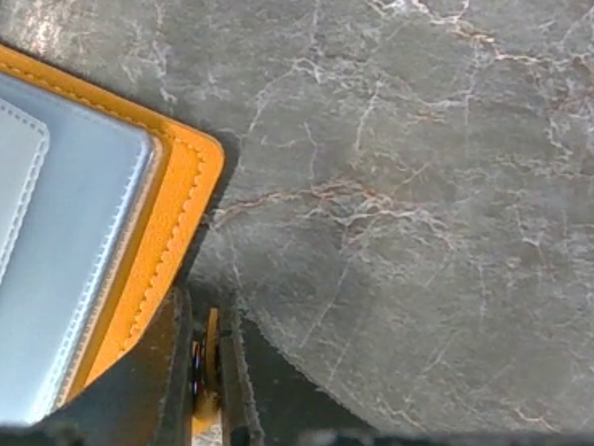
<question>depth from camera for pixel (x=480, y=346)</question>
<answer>Approximately 6.2 in.</answer>
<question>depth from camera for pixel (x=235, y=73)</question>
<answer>Approximately 5.6 in.</answer>
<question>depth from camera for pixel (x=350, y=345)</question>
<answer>Approximately 6.1 in.</answer>
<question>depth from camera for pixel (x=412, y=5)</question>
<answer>Approximately 5.6 in.</answer>
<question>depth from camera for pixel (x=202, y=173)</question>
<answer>Approximately 5.7 in.</answer>
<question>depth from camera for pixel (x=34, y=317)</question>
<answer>Approximately 5.5 in.</answer>
